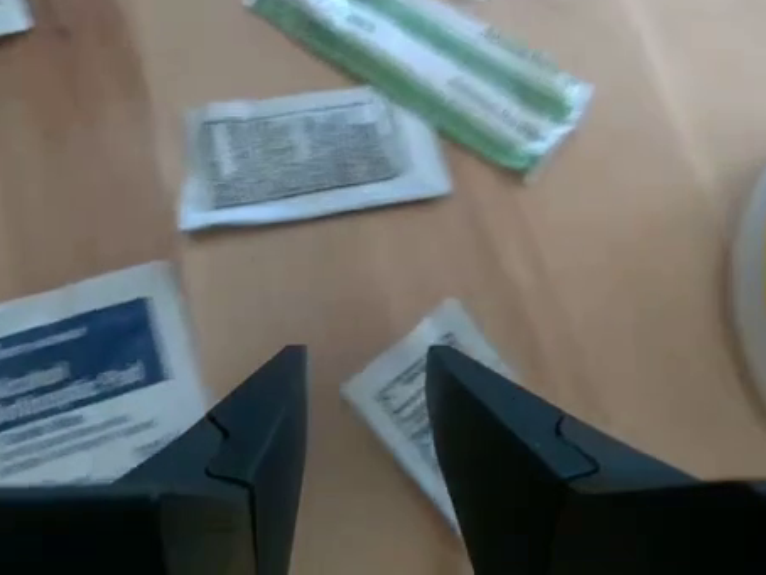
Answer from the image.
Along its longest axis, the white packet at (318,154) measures 6.1 cm.
